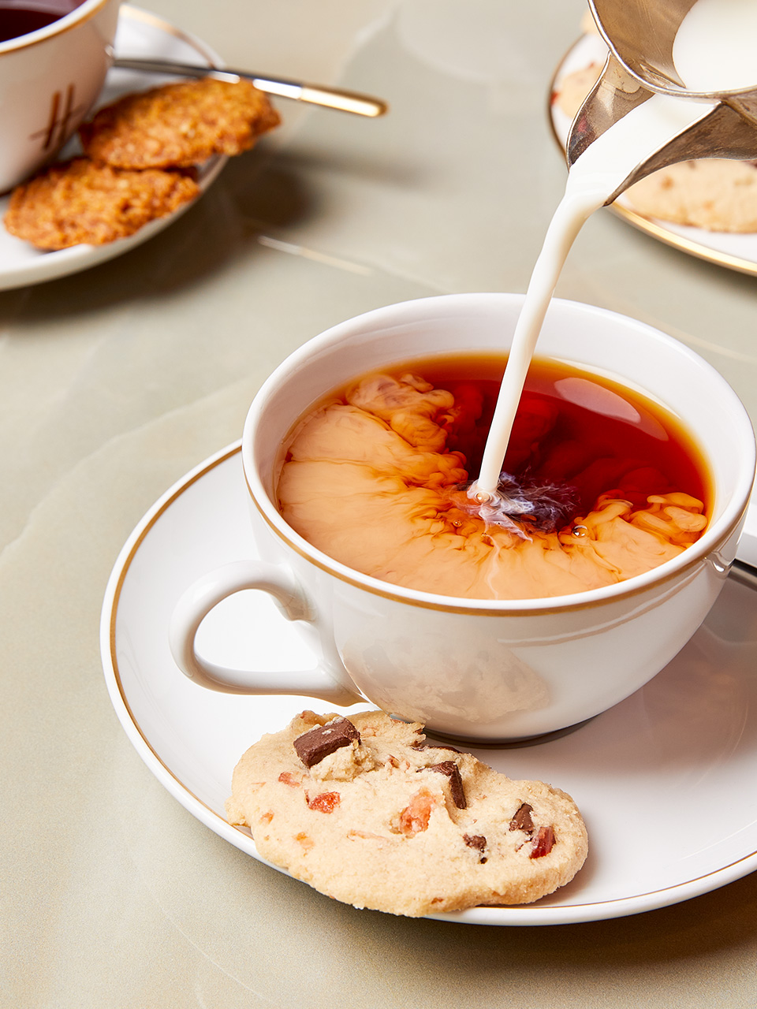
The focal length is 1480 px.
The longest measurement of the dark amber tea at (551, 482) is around 88 millimetres.
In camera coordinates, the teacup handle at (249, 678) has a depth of 273 millimetres.
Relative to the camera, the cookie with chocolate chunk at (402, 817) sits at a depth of 250 millimetres.
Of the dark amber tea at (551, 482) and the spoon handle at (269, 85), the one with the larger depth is the spoon handle.
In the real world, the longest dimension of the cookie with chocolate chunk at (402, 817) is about 61 millimetres.
